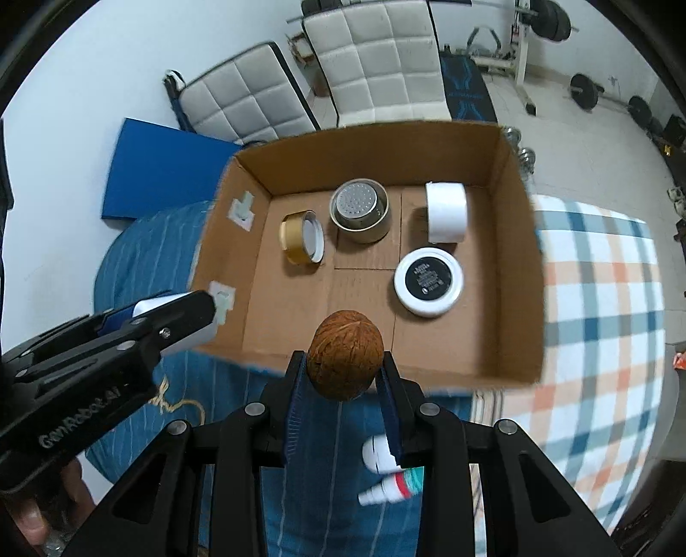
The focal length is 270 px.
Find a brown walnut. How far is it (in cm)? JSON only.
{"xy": [345, 354], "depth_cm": 11.0}
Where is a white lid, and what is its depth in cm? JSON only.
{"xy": [377, 452], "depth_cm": 24.2}
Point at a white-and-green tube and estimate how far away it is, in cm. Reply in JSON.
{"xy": [396, 484], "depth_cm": 21.9}
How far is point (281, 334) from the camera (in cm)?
31.8
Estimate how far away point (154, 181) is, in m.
0.528
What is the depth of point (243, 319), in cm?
33.2
